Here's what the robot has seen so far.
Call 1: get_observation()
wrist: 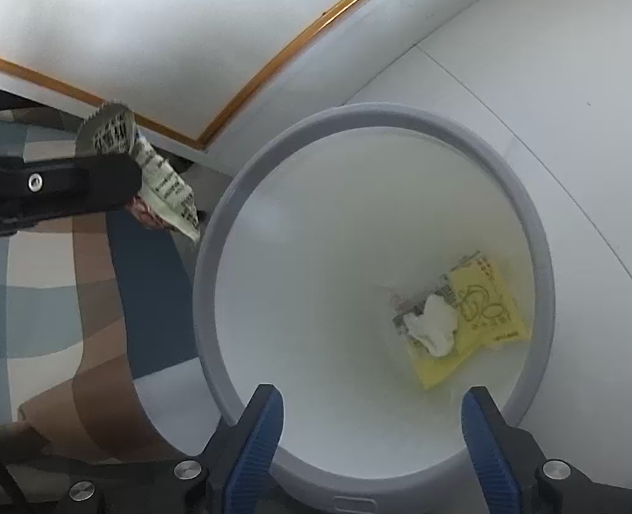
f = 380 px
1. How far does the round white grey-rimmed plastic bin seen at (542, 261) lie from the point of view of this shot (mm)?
117 millimetres.
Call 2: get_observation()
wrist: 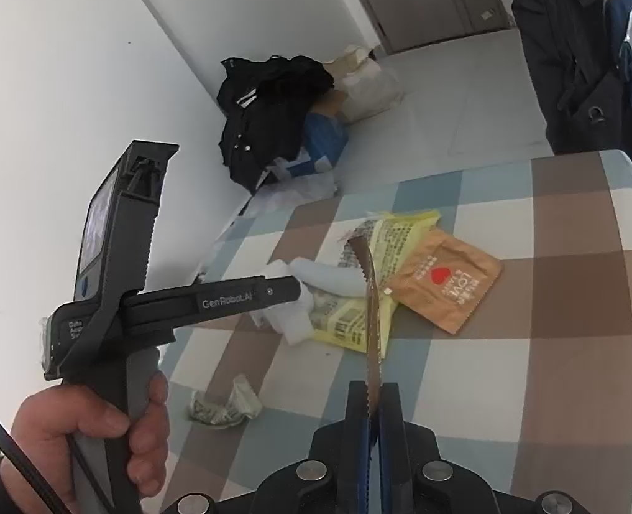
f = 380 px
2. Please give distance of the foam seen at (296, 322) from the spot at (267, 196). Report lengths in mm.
1021 millimetres.
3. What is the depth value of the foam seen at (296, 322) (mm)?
273 millimetres.
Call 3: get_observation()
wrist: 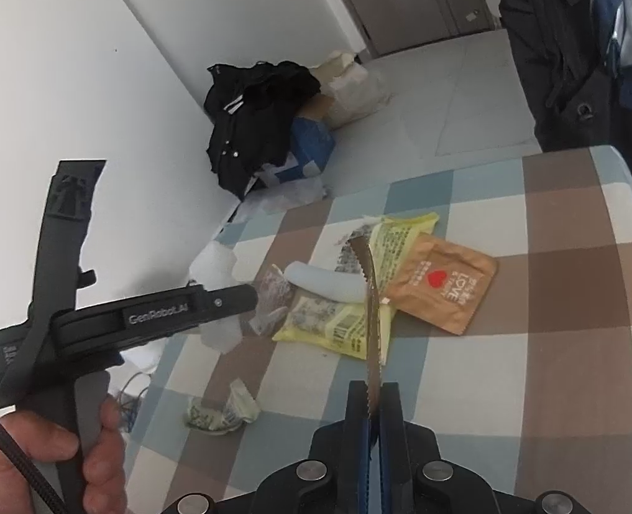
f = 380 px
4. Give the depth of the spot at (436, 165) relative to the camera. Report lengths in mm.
1106 millimetres.
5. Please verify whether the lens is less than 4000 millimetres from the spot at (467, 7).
Yes.
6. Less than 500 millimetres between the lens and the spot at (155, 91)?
No.
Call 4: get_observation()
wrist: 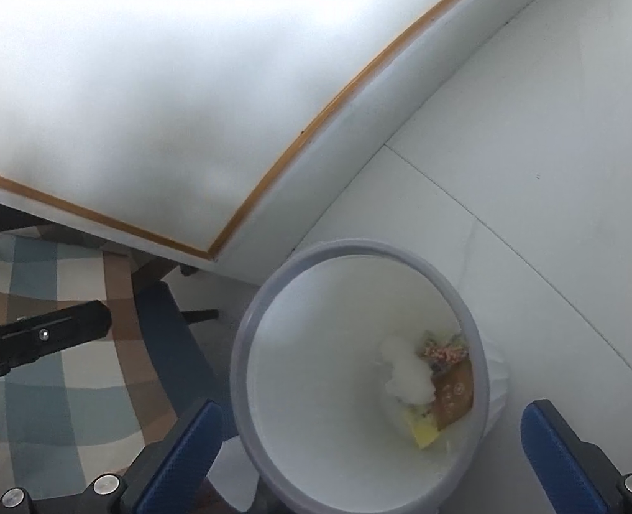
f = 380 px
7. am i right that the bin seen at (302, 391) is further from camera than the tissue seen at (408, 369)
No.
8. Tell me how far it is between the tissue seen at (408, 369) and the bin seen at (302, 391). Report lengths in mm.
138 millimetres.
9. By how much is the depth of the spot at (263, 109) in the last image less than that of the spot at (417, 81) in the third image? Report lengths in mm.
1249 millimetres.
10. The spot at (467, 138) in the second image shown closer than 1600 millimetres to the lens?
Yes.
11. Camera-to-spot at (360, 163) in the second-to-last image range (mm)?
1339 millimetres.
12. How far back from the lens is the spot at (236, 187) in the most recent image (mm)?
474 millimetres.
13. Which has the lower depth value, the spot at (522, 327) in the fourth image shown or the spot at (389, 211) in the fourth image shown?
The spot at (522, 327) in the fourth image shown.
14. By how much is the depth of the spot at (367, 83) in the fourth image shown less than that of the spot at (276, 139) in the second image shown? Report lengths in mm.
720 millimetres.
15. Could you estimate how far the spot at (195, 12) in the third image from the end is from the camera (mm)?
1249 millimetres.
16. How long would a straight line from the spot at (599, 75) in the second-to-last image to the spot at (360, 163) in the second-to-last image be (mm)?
1087 millimetres.
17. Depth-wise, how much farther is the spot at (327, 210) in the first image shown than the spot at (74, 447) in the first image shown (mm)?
109 millimetres.
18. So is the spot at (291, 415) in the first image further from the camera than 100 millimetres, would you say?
Yes.
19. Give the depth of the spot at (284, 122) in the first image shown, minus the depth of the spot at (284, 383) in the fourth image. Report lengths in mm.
147 millimetres.
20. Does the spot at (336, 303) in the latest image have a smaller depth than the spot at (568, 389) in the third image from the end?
No.
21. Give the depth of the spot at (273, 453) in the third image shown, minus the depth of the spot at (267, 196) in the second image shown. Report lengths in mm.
-1020 millimetres.
